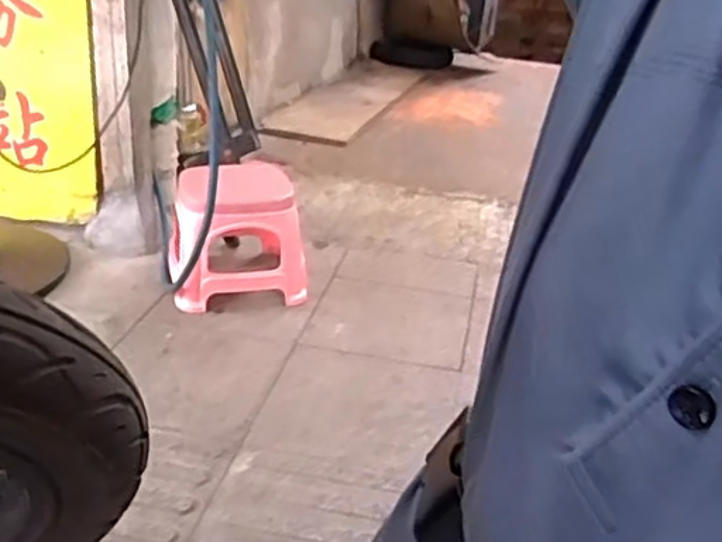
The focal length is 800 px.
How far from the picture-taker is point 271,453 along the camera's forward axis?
1.14m

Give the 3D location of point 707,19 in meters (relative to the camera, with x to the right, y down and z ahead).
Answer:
(0.093, -0.068, 0.217)

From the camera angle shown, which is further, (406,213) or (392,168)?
(392,168)

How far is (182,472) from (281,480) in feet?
0.45

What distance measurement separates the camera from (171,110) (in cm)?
181.9

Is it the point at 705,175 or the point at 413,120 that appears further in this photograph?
the point at 413,120

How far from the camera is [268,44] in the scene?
255.9 cm

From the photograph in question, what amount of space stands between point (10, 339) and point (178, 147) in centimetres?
155.0

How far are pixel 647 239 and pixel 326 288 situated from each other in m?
1.42

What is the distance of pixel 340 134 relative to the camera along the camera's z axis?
2415 mm

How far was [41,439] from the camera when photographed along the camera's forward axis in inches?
18.40

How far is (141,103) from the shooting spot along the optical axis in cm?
172.7

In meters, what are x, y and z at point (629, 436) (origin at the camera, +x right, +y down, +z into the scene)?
(0.069, 0.042, 0.206)

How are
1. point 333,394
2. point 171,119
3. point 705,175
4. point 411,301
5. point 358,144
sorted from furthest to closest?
point 358,144 > point 171,119 > point 411,301 > point 333,394 > point 705,175

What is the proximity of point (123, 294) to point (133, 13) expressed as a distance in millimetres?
574

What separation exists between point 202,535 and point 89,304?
0.62m

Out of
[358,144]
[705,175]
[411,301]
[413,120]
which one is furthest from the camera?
[413,120]

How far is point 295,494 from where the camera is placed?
1075mm

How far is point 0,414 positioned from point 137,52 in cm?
136.4

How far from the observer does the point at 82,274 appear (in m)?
1.59

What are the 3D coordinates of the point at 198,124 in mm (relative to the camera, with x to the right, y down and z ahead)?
(-397, -355, 1943)

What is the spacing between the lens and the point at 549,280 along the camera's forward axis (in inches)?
10.09

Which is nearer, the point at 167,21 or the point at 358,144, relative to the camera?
the point at 167,21
